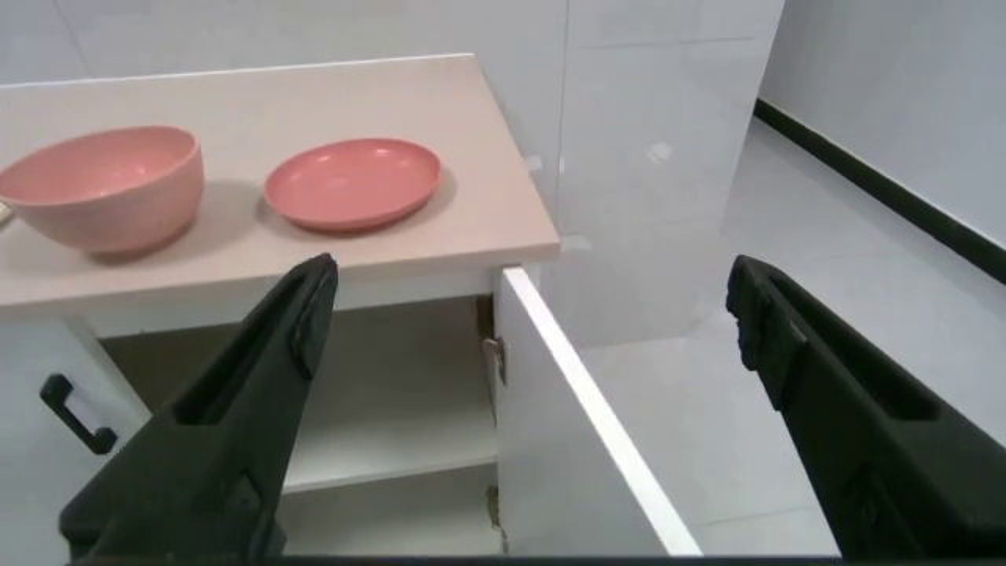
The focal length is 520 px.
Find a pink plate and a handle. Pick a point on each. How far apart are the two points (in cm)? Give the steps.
Pink plate: pixel (354, 183), depth ≈ 50.6 cm
Handle: pixel (57, 387), depth ≈ 46.5 cm
Gap across the image ≈ 32.4 cm
Depth gap = 50.6 − 46.5 = 4.1 cm
Distance = √(gap across the image² + depth gap²) = √(32.4² + 4.1²) = 32.7 cm
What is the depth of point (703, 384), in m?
1.15
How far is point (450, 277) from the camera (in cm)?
44.8
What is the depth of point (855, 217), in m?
1.53
